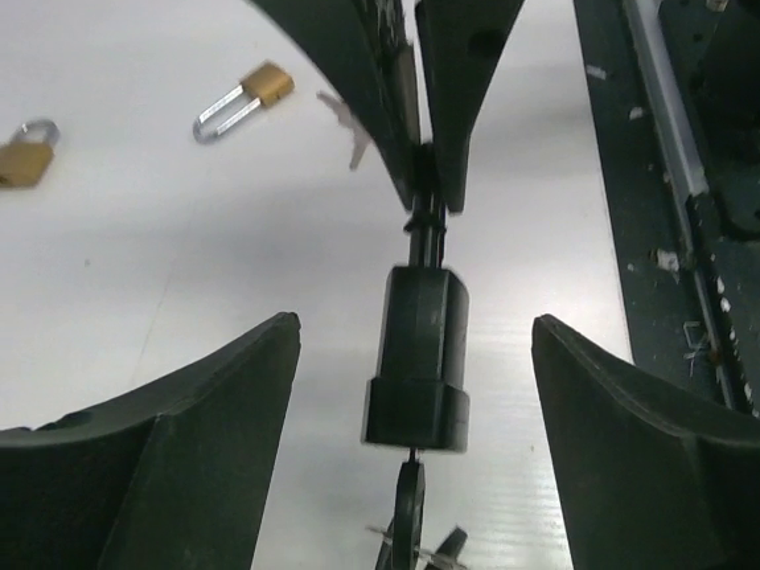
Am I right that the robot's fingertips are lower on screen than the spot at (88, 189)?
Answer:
yes
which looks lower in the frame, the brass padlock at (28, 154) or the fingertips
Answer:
the fingertips
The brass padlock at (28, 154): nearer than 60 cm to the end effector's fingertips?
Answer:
yes
